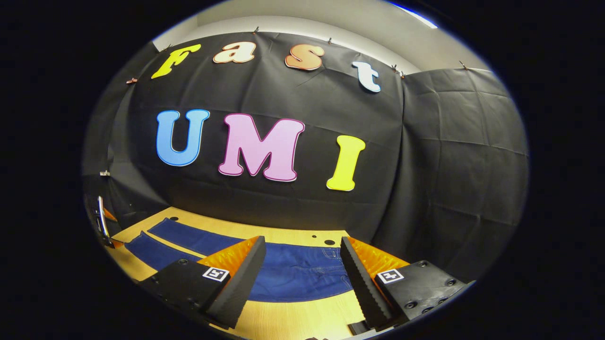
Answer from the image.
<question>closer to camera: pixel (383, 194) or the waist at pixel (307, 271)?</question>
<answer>the waist at pixel (307, 271)</answer>
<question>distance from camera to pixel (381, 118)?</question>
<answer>26.8 inches</answer>
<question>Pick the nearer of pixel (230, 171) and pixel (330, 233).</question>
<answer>pixel (230, 171)</answer>
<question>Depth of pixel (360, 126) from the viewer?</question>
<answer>26.2 inches</answer>
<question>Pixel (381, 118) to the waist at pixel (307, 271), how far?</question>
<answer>34.3 inches</answer>
